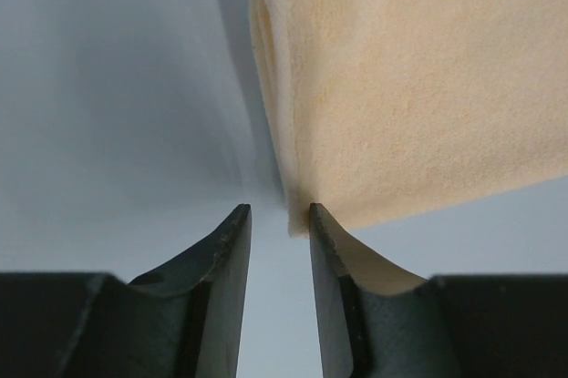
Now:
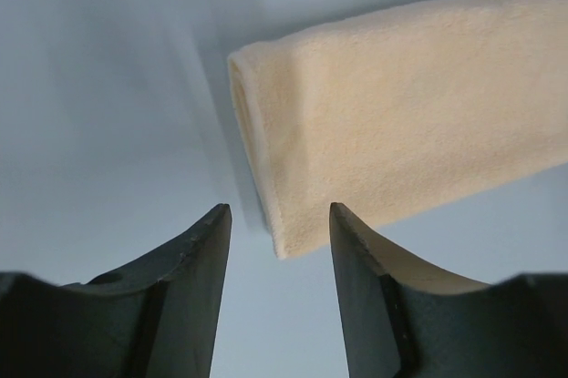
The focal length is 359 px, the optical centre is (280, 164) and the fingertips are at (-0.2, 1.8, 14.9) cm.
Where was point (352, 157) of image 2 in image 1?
[400, 120]
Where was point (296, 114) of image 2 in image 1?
[338, 55]
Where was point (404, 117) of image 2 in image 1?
[477, 73]
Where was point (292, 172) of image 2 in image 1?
[319, 131]
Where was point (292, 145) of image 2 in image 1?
[326, 96]
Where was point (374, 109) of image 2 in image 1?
[441, 59]
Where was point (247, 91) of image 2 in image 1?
[274, 14]
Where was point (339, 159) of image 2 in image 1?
[383, 122]
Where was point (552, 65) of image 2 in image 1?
out of view
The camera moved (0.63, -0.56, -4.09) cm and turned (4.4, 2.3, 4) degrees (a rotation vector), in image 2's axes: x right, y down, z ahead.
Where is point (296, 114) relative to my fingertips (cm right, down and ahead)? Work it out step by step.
Same point in image 1: (338, 55)
Lens distortion: small
Without the rotation = (338, 55) rotated by (-4.4, -2.3, -4) degrees = (316, 82)
Shift in y = 82 - 114 = -32 px
Pixels from centre = 82 - 164 = -82 px
Depth = (focal length * move down - pixels from centre * move ahead) / shift = (359 * (-0.56) - (-82) * (-4.09)) / (-32) = (-201.04 - 335.38) / (-32) = -536.42 / (-32) = 16.8 cm
Right of the camera = (x - centre x) * depth / focal length = (296 - 280) * 16.8 / 359 = 0.7 cm
Down from the camera = (y - centre y) * depth / focal length = (114 - 164) * 16.8 / 359 = -2.3 cm
Offset = (right, down, depth) - fingertips = (0.7, -2.3, 16.8) - (-0.2, 1.8, 14.9) = (0.9, -4.1, 1.9) cm
Between the fingers? no
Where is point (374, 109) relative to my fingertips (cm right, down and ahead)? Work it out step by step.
Same point in image 1: (441, 59)
Lens distortion: small
Without the rotation = (441, 59) rotated by (-4.4, -2.3, -4) degrees = (415, 80)
Shift in x = 415 - 374 = 41 px
Pixels from centre = 415 - 280 = 135 px
Depth = (focal length * move right - pixels from centre * move ahead) / shift = (359 * 0.63 - 135 * (-4.09)) / 41 = (226.17 - (-552.15)) / 41 = 778.32 / 41 = 19.0 cm
Right of the camera = (x - centre x) * depth / focal length = (374 - 280) * 19.0 / 359 = 5.0 cm
Down from the camera = (y - centre y) * depth / focal length = (109 - 164) * 19.0 / 359 = -2.9 cm
Offset = (right, down, depth) - fingertips = (5.0, -2.9, 19.0) - (-0.2, 1.8, 14.9) = (5.2, -4.7, 4.1) cm
Between the fingers? no
